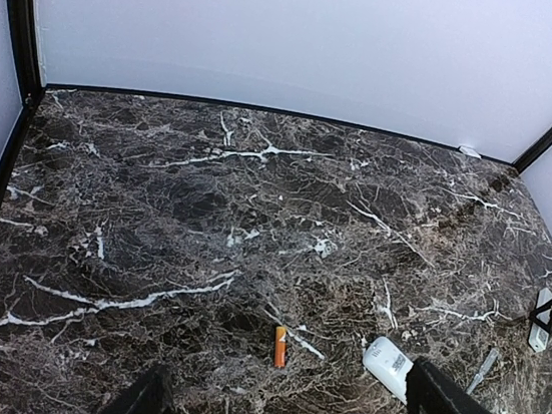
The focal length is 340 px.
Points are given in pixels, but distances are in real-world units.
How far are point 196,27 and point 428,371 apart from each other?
1.597 feet

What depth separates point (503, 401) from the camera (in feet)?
1.241

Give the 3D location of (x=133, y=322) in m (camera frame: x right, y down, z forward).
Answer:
(-0.139, 0.113, 0.305)

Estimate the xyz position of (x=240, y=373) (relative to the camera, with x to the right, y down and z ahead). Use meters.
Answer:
(-0.035, 0.164, 0.313)

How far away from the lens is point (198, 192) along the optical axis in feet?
1.361

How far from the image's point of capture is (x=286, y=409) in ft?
0.998

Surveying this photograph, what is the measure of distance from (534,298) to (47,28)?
3.143 feet

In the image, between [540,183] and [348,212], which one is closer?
[348,212]

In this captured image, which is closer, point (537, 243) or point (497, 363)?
point (497, 363)

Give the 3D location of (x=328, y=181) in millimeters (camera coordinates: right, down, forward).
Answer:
(77, -37, 501)

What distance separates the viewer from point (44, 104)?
404mm

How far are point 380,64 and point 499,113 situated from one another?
37.7 centimetres

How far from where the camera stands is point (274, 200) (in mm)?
448

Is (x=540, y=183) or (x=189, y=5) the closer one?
(x=189, y=5)

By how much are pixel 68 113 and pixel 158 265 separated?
261mm

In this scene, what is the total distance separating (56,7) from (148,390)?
0.501 meters

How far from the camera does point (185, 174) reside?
423mm

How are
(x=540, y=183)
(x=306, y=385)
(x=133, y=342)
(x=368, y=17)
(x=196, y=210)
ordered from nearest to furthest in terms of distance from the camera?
(x=133, y=342) → (x=306, y=385) → (x=196, y=210) → (x=368, y=17) → (x=540, y=183)

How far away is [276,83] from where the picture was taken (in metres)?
0.540

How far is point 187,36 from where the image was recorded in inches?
17.38

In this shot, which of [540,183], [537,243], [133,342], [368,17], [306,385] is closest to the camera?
[133,342]

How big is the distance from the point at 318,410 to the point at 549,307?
44.3 centimetres

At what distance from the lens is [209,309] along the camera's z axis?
13.39 inches
